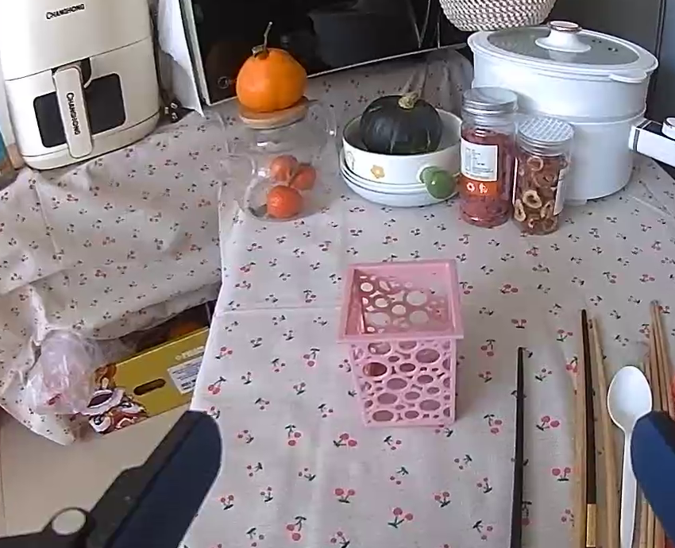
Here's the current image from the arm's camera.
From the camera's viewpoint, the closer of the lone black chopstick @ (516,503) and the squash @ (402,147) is the lone black chopstick.
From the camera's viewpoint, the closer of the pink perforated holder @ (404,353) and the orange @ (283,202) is the pink perforated holder.
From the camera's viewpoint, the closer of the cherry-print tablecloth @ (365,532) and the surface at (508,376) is the cherry-print tablecloth @ (365,532).
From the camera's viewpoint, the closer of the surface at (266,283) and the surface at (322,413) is the surface at (322,413).
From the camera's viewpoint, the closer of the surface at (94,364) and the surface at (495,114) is the surface at (495,114).
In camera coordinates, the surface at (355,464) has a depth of 327 millimeters.
